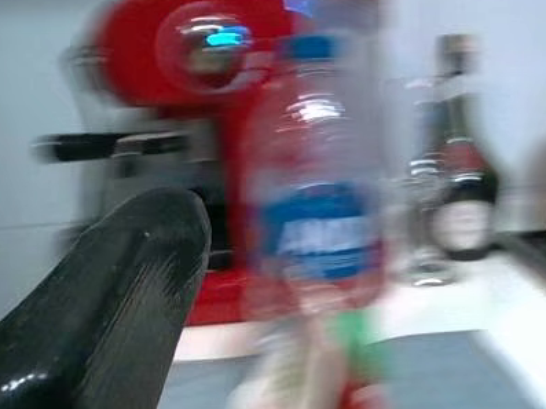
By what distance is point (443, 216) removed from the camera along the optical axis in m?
0.559

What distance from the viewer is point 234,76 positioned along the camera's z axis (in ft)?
1.499

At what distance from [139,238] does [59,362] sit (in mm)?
19

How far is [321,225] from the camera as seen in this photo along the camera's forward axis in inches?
10.85

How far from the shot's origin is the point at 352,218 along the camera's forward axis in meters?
0.270

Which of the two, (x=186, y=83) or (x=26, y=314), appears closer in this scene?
(x=26, y=314)

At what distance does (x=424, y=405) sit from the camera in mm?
324

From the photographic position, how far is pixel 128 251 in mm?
74

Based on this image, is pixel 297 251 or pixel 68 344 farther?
pixel 297 251

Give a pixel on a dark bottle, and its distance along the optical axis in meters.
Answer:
(455,196), 0.548 meters

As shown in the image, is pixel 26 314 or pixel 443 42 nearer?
pixel 26 314

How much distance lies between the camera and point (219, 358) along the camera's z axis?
0.404 m

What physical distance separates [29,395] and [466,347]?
0.383 meters

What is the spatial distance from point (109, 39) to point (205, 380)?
0.289m

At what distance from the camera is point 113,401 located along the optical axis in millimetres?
69

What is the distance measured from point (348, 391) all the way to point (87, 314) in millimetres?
207

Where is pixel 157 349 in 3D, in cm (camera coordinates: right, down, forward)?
(-1.6, 2.0, 8.1)

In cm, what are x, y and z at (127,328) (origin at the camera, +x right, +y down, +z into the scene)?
(-1.7, 1.5, 7.0)
